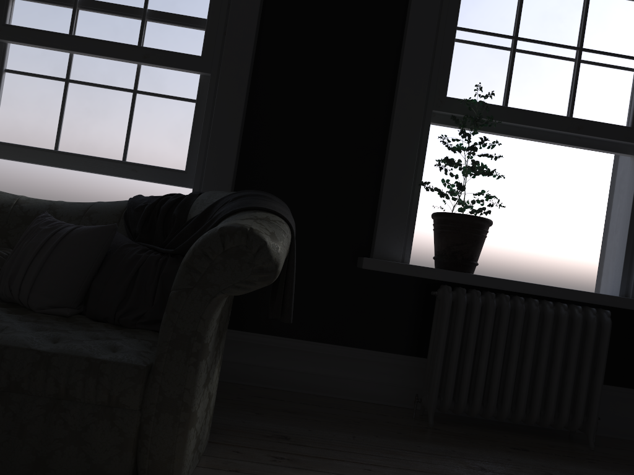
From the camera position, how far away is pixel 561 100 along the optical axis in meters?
3.53

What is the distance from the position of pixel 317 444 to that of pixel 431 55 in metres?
2.41

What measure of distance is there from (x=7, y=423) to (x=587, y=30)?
12.5ft

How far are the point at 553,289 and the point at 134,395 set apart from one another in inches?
99.0

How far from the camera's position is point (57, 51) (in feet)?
11.4

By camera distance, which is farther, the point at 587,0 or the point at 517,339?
the point at 587,0

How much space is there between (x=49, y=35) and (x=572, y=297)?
357 centimetres

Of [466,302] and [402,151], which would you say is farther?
[402,151]

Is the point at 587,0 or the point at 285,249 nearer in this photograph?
the point at 285,249

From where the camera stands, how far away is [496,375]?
319 cm

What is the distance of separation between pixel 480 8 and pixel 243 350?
8.74 feet

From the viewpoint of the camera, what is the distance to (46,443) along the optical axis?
5.95ft

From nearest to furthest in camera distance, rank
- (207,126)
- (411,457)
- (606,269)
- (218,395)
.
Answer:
(411,457)
(218,395)
(207,126)
(606,269)

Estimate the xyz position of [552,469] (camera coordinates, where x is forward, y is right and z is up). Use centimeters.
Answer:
(274, 118, -110)

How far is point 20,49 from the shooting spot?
3.46 metres

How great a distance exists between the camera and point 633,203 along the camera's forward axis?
351cm

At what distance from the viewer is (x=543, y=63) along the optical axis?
11.6 feet

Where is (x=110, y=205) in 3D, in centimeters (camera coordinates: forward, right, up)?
(291, -110, 23)

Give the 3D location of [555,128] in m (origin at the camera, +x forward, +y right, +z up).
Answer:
(3.50, 1.52, 0.76)

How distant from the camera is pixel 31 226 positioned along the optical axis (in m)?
2.62

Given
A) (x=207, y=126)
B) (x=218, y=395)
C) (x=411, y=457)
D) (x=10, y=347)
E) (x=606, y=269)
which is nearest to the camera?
(x=10, y=347)

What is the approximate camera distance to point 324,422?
9.66 ft

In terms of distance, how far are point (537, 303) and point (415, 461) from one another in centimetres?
126
